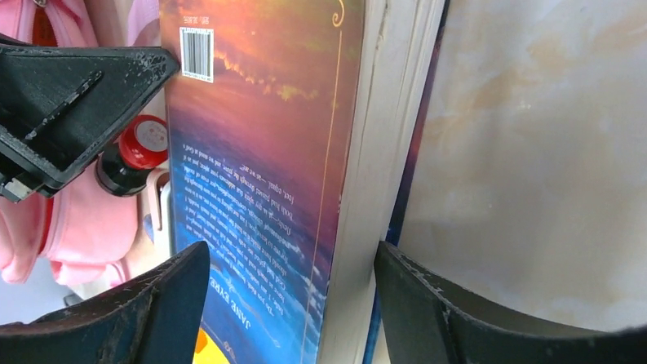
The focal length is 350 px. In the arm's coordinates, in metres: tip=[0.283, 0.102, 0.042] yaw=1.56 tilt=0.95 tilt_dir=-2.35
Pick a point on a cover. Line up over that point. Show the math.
Cover: pixel (261, 94)
Going straight down, the gripper lands at: (292, 246)
Offset right in the picture ≈ -0.010 m
Offset up in the picture ≈ 0.062 m
Picture right, in the arm's axes = (cos(yaw), sin(yaw)) = (cos(1.56), sin(1.56)) = (0.011, 1.000)
Picture up, in the arm's axes = (-sin(yaw), cos(yaw)) = (-1.000, 0.011)
Move = offset right * picture right + offset up * picture up = -0.010 * (0.011, 1.000) + 0.062 * (-1.000, 0.011) = (-0.062, -0.009) m
Target = tip + move = (0.283, 0.102) + (-0.062, -0.009) = (0.221, 0.093) m
Distance to move = sqrt((-0.062)^2 + (-0.009)^2) = 0.063 m
Lined up before the move (within 0.02 m)? 0.063 >= 0.02, so no
